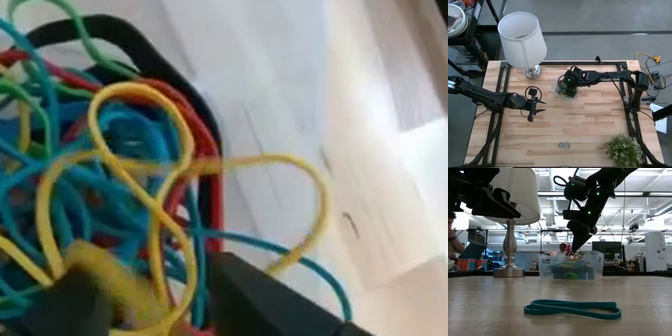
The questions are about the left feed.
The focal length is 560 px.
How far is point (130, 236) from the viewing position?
0.141m

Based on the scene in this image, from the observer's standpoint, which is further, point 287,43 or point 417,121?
point 417,121

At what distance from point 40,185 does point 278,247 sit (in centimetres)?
11.6

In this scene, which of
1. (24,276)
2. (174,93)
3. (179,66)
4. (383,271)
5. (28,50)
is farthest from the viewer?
(383,271)

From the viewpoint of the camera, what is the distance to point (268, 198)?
231mm

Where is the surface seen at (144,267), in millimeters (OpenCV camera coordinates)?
(-20, 25, 139)

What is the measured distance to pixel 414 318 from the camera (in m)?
0.249

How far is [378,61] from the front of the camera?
0.268m

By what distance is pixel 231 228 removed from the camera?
0.221 m

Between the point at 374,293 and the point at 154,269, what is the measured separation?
13.4cm

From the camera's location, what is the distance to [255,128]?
23.5 cm

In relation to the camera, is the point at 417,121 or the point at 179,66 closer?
the point at 179,66

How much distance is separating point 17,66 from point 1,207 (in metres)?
0.053

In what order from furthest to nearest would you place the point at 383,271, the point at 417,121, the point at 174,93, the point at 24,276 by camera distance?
the point at 417,121, the point at 383,271, the point at 174,93, the point at 24,276

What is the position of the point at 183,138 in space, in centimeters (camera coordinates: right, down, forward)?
(-1.2, -0.8, 16.3)

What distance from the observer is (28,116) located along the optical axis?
5.92 inches

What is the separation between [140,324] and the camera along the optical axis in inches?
5.08

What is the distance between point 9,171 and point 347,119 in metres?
0.158

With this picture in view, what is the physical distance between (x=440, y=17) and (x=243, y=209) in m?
0.141

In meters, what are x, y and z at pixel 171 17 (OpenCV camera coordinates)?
(-0.022, -0.060, 0.229)

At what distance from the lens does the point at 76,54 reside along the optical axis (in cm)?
18.4

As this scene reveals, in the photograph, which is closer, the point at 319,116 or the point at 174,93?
the point at 174,93

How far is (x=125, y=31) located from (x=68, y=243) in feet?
0.256
